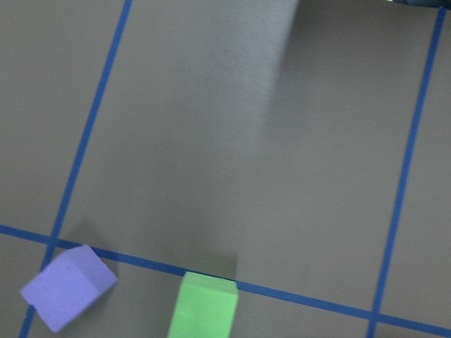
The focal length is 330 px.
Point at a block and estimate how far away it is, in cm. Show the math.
Pixel: (75, 278)
Endpoints: (49, 264), (86, 307)
Span in the image = sqrt((86 - 49)**2 + (307 - 264)**2) = 57 px
Real span ~ 5.8 cm
Depth = focal length * real span / span in the image = 330 * 5.8 / 57 = 33.6 cm
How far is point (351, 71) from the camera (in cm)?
43.0
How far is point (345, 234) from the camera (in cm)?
41.5
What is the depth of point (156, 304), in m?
0.380
